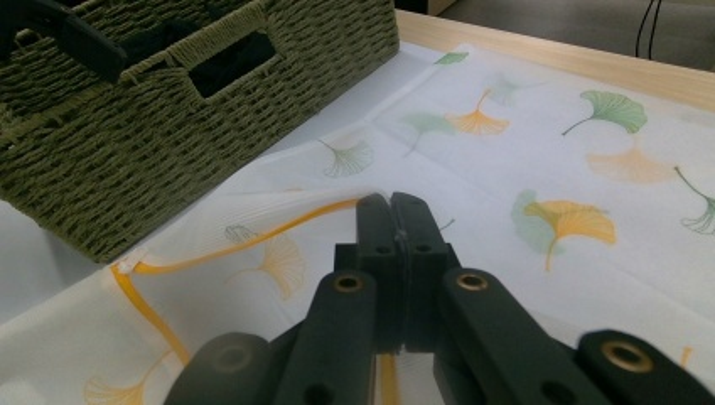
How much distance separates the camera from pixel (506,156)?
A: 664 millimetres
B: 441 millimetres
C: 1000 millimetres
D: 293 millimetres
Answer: D
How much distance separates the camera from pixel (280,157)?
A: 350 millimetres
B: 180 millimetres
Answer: A
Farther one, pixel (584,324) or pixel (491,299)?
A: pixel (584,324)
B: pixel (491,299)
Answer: A
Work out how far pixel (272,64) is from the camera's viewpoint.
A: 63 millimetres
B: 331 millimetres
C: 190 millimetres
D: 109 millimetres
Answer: B
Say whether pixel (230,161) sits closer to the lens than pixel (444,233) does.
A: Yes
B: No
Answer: B
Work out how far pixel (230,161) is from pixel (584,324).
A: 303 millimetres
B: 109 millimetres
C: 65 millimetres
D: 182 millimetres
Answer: A
